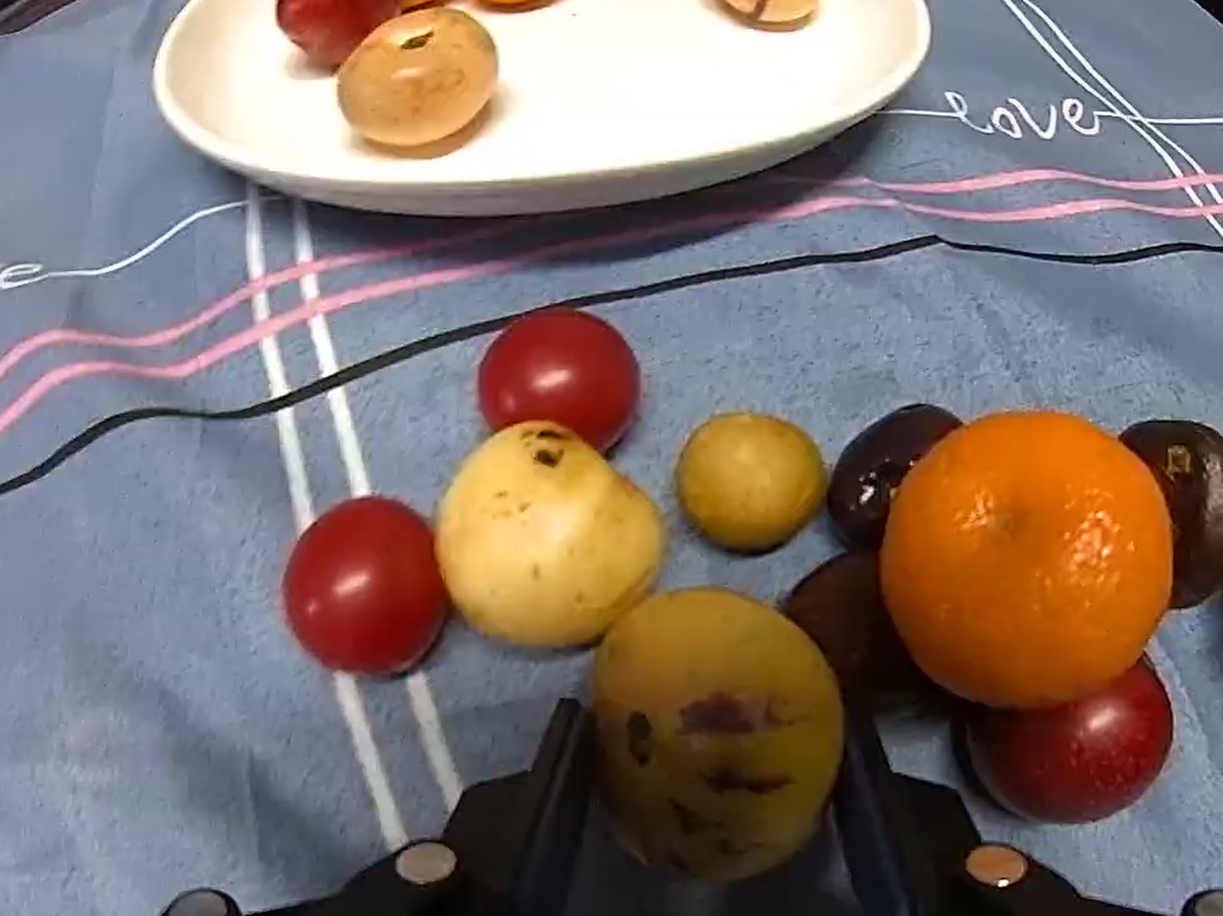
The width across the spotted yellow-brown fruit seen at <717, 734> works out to 35 millimeters.
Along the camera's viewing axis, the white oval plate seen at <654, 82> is 213 millimeters out.
